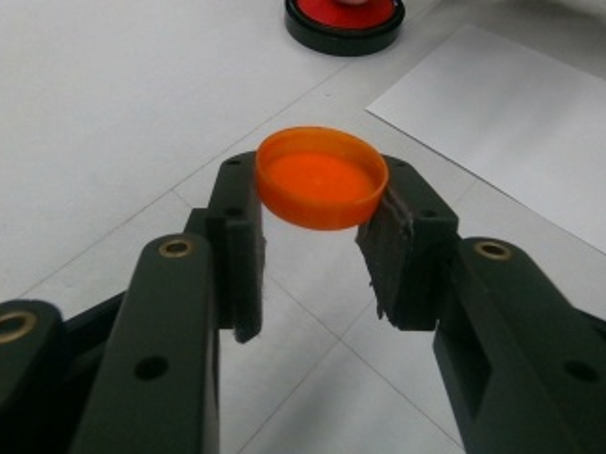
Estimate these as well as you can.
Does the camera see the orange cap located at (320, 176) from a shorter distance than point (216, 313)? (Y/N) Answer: N
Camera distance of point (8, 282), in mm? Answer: 144 millimeters from the camera.
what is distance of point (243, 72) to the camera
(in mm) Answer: The depth is 216 millimeters.
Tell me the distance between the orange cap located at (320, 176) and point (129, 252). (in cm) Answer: Close to 9.1 centimeters.
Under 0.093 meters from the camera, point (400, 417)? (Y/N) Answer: N
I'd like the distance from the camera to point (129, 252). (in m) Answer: About 0.155 meters from the camera.
